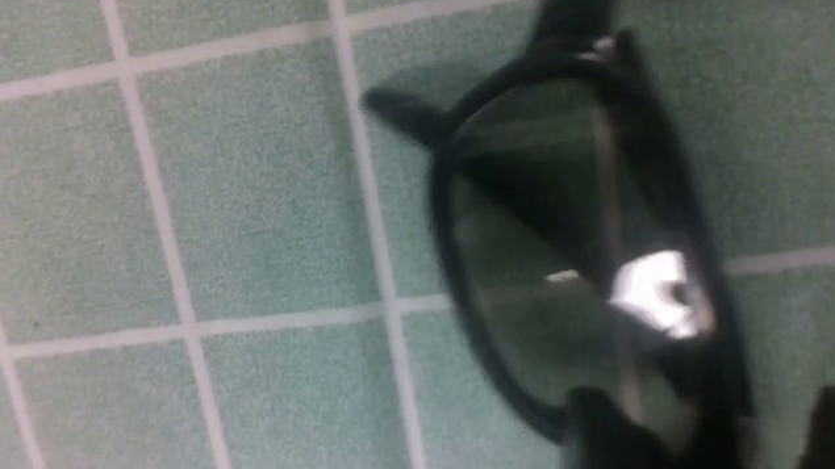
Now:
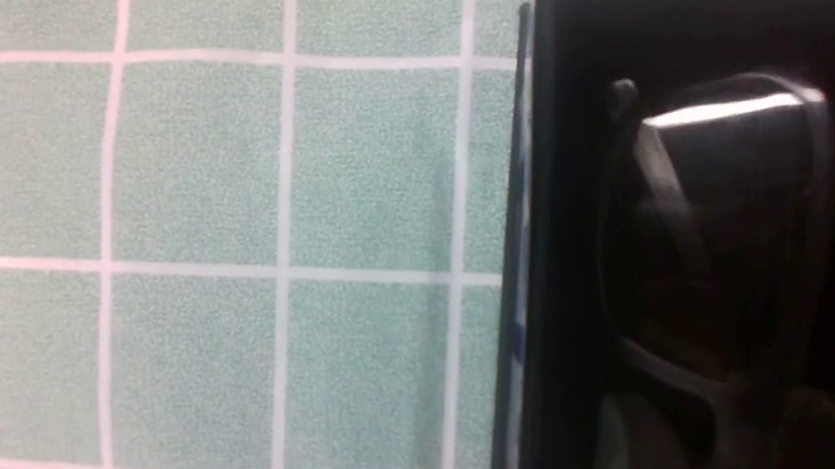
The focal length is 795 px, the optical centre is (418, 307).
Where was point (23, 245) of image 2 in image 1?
out of view
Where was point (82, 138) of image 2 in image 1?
out of view
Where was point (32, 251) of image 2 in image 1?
out of view
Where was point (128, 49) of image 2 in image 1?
out of view
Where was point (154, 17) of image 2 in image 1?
out of view
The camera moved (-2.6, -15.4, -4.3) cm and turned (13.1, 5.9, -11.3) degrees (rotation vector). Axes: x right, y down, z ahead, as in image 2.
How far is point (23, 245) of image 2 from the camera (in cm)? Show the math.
In image 1: out of view, so can't triangulate
Depth by eye ~ 20.2 cm
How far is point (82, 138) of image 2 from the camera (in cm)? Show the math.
In image 1: out of view, so can't triangulate
Depth by eye ~ 20.2 cm
